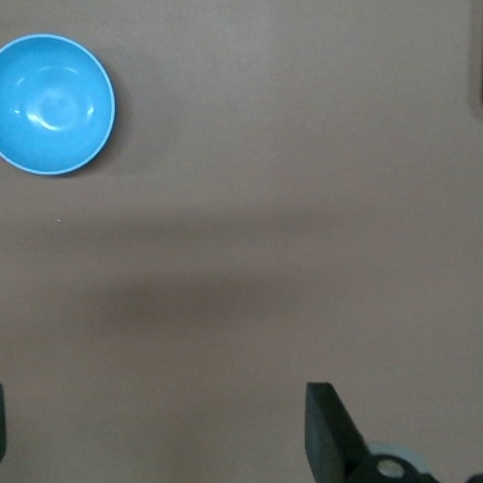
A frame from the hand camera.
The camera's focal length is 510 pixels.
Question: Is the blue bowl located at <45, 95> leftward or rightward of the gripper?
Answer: Left.

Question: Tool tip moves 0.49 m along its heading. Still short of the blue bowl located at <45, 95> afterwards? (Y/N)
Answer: N.

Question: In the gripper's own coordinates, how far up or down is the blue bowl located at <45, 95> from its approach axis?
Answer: Up 0.139 m.

